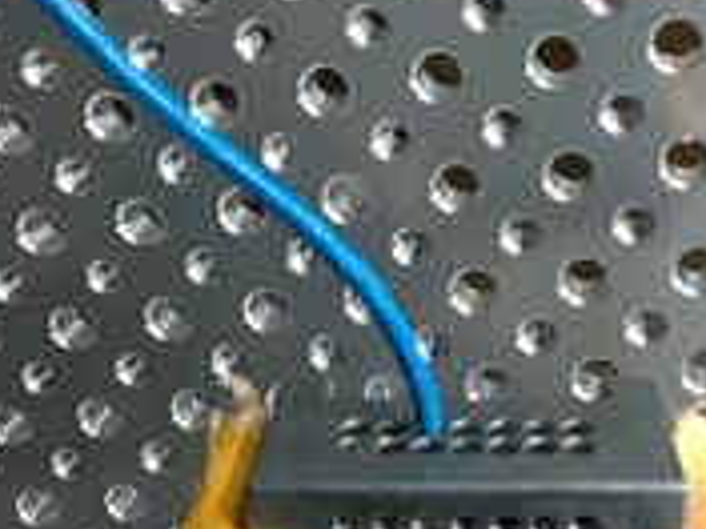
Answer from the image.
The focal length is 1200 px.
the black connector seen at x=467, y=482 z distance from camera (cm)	11.1
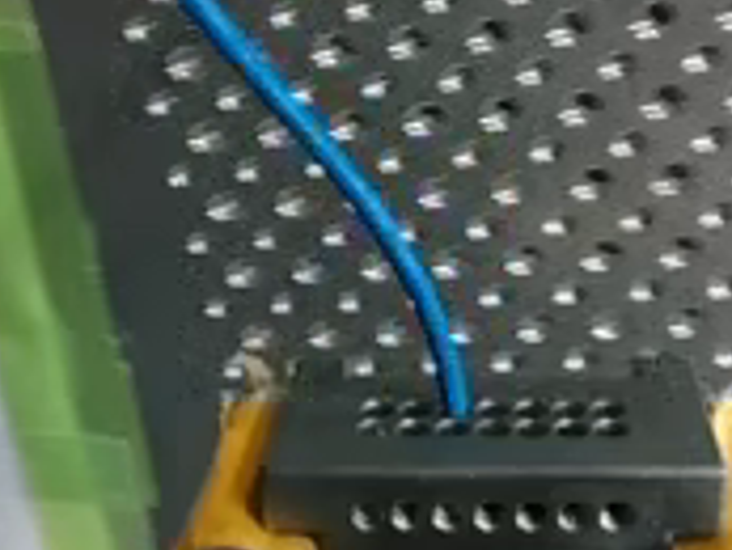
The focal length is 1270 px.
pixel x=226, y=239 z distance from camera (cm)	35.2
